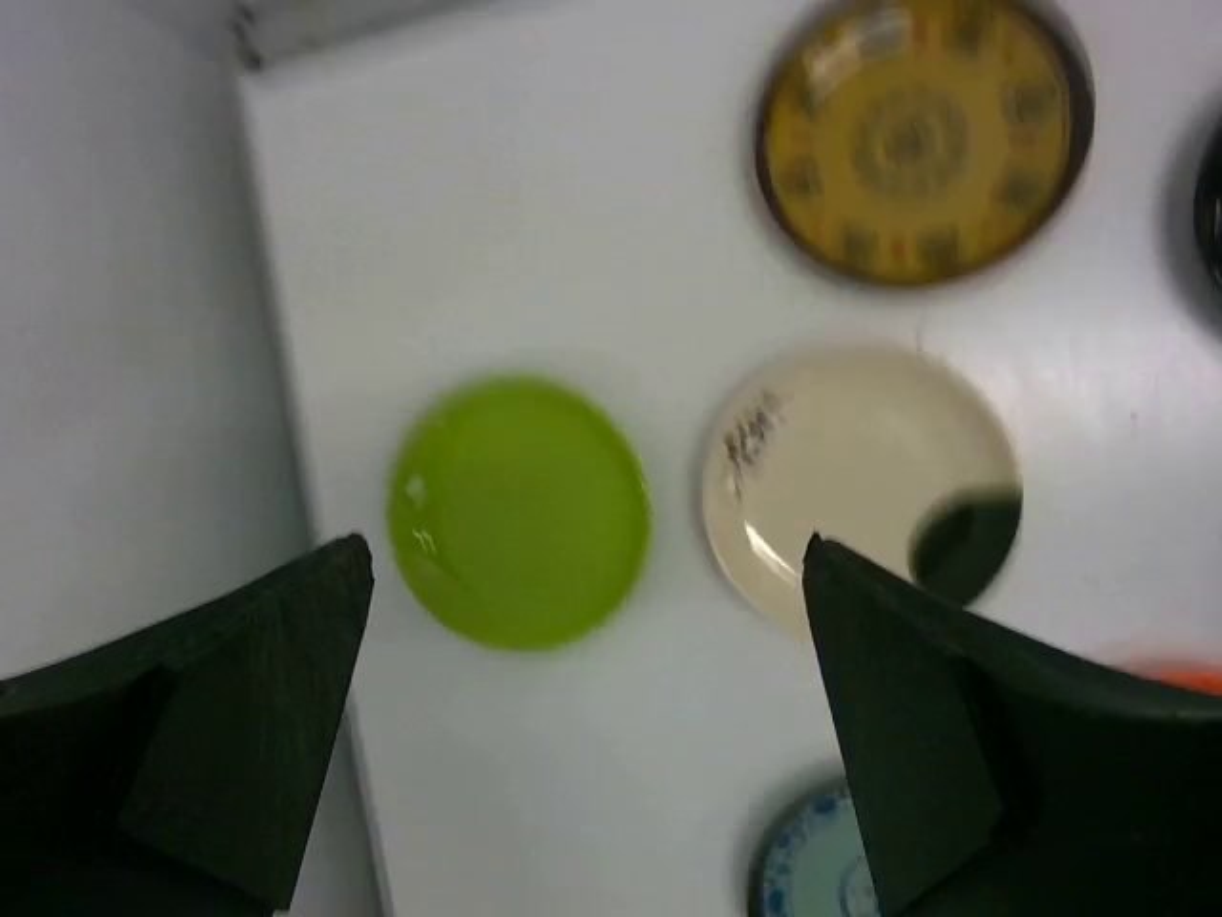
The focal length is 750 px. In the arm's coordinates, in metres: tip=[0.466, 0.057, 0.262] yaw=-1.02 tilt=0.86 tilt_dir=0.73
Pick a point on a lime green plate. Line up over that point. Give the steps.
Lime green plate: pixel (520, 497)
Where the gripper would land: (702, 482)
Gap right in the image ≈ -0.098 m
Gap up in the image ≈ -0.008 m
Image right, in the arm's axes = (cos(yaw), sin(yaw)) = (cos(-1.02), sin(-1.02)) = (0.523, -0.852)
Image up, in the arm's axes = (-sin(yaw), cos(yaw)) = (0.852, 0.523)
Move = gap right * image right + gap up * image up = -0.098 * (0.523, -0.852) + (-0.008) * (0.852, 0.523) = (-0.058, 0.079) m
New position = tip + move = (0.466, 0.057) + (-0.058, 0.079) = (0.408, 0.136) m
Length of the move = sqrt((-0.058)^2 + 0.079^2) = 0.098 m
Lined up to begin with (within 0.02 m)? 0.098 >= 0.02, so no
